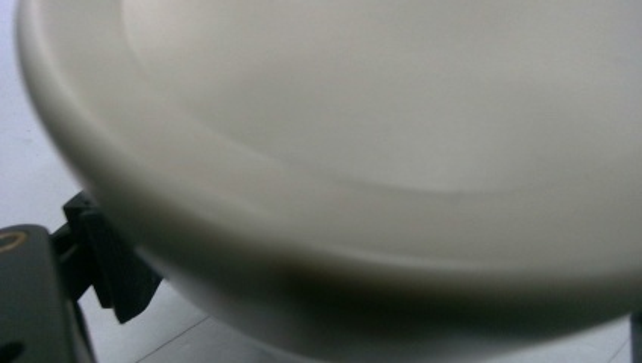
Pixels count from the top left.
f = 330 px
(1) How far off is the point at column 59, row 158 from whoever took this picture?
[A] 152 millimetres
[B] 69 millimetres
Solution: [A] 152 millimetres
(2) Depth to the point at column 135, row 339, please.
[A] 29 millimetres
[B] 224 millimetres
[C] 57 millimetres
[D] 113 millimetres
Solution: [D] 113 millimetres
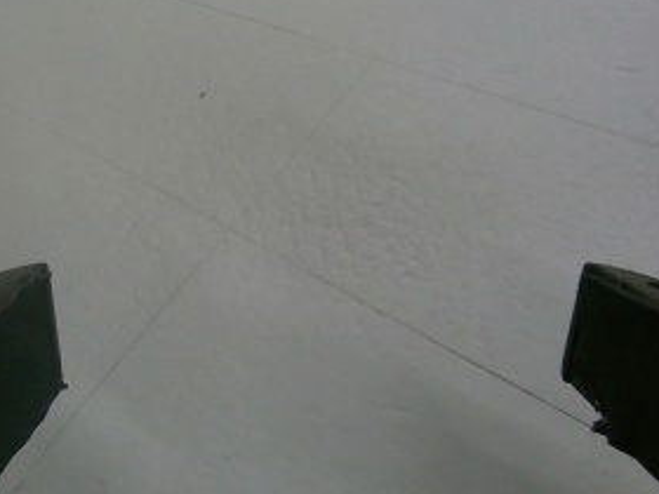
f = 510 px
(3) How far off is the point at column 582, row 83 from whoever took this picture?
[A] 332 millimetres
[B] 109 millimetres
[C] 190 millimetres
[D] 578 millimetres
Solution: [C] 190 millimetres
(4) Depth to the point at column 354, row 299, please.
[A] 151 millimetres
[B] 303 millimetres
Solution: [A] 151 millimetres
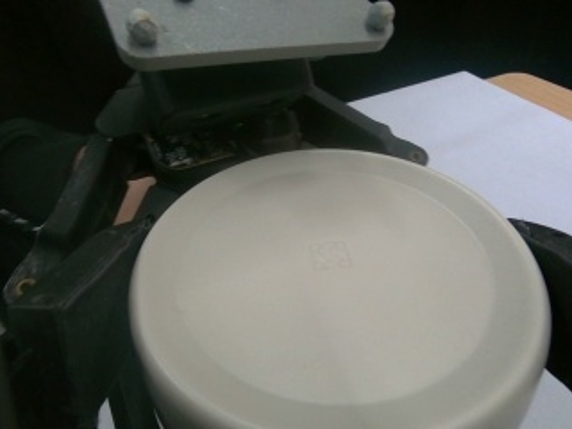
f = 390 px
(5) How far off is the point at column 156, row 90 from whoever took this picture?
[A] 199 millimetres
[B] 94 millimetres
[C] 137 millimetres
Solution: [B] 94 millimetres
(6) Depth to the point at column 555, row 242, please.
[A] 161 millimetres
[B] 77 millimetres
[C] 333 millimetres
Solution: [B] 77 millimetres
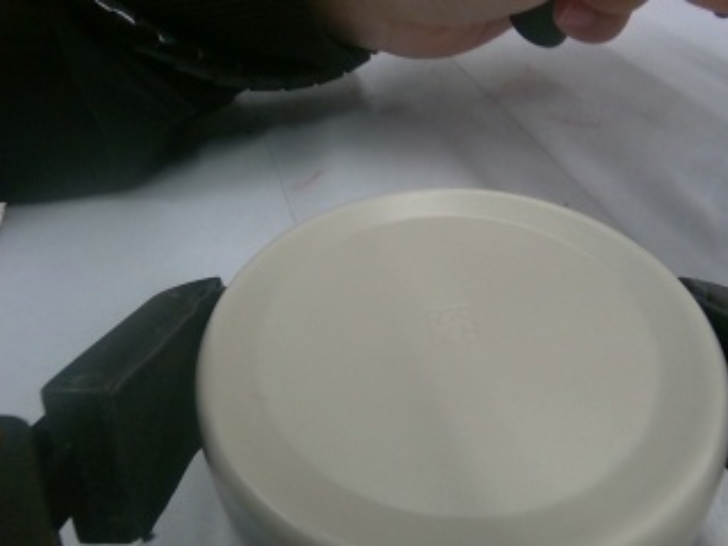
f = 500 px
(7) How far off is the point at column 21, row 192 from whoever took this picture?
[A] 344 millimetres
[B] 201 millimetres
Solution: [B] 201 millimetres
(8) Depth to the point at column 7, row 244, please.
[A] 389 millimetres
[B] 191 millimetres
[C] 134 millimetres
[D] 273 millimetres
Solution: [B] 191 millimetres
